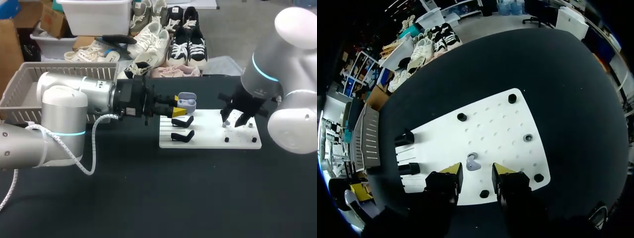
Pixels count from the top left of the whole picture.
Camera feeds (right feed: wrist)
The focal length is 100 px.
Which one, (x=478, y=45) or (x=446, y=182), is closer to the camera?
(x=446, y=182)

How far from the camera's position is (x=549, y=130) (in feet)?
0.436

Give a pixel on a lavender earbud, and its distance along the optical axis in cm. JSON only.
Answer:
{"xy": [472, 162], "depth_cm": 11.8}

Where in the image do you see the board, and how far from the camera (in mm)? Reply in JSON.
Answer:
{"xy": [490, 129], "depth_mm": 150}

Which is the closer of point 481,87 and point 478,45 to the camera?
point 481,87

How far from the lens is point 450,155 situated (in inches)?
6.21

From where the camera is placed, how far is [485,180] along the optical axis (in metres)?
0.136

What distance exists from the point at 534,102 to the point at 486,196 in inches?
6.27

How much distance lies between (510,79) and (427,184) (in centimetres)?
19.0

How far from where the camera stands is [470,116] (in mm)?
163

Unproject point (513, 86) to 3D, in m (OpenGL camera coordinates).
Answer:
(0.062, 0.065, -0.163)

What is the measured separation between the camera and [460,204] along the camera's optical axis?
135 mm

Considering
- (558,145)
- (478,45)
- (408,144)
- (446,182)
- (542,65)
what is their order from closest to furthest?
(446,182), (558,145), (542,65), (408,144), (478,45)

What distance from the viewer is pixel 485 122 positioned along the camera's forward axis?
0.154 metres

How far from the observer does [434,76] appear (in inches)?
8.63

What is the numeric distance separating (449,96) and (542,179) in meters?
0.209

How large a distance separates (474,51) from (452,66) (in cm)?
6.4

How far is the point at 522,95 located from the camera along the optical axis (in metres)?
0.148

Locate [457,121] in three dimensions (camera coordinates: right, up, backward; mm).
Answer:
(-33, 5, -167)
